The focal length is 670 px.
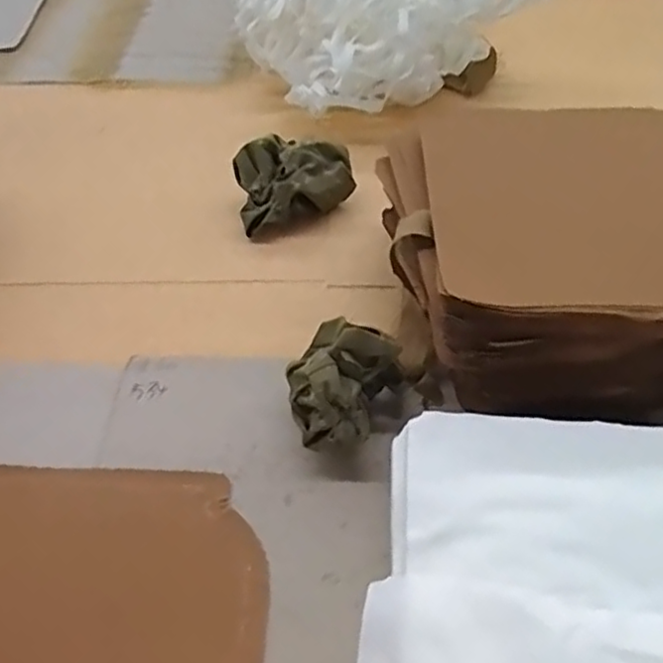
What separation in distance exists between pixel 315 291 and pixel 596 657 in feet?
1.156

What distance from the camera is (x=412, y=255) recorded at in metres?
0.475

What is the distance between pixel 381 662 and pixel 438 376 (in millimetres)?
225

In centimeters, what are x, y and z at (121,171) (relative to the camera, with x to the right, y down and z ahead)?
(-23.4, -17.9, 74.3)

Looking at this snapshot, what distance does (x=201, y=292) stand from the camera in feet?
1.883

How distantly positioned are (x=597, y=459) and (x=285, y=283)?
0.980 ft

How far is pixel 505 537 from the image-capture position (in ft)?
1.183

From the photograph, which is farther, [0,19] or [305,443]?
[0,19]

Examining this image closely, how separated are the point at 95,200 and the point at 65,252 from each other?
0.227 feet

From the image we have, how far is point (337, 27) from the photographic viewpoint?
751 mm

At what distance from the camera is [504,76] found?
2.736ft

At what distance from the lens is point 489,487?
1.258ft

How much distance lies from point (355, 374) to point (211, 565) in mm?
153

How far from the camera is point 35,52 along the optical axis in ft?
3.006

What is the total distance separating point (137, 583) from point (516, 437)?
25.2 cm

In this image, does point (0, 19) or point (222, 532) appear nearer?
point (222, 532)

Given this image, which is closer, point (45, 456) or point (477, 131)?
point (45, 456)

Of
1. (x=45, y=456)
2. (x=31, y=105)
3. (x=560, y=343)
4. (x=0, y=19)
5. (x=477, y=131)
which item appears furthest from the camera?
(x=0, y=19)

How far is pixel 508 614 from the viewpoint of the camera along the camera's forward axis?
330 millimetres

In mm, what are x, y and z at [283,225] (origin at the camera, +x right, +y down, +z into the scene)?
(-44, -97, 615)

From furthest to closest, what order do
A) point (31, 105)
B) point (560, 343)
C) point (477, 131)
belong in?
point (31, 105) → point (477, 131) → point (560, 343)

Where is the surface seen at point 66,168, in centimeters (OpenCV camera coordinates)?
(-28.6, -17.6, 71.8)

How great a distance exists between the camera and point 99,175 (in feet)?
2.395
